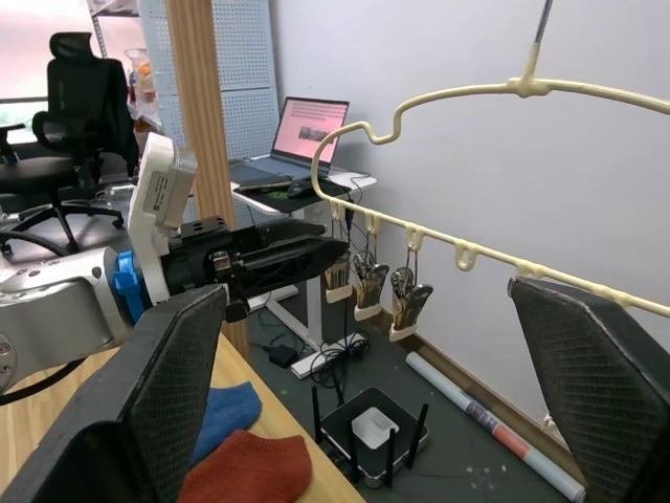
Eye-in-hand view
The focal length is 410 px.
In the comparison between the surface at (520, 91) and the surface at (302, 233), the closer to the camera is the surface at (520, 91).
The surface at (602, 349) sits 3 in from the camera.
In the comparison between the surface at (510, 450) and the surface at (227, 202), the closer to the camera is the surface at (227, 202).
Seen from the camera, the surface at (307, 107) lies at a depth of 56 in.
From where the picture was taken, the surface at (537, 347) is about 4 in away.
Between the surface at (302, 233) and the surface at (602, 349), the distance is 9 in.
A straight line from the surface at (510, 450) to the surface at (307, 107) would be 48 in long.
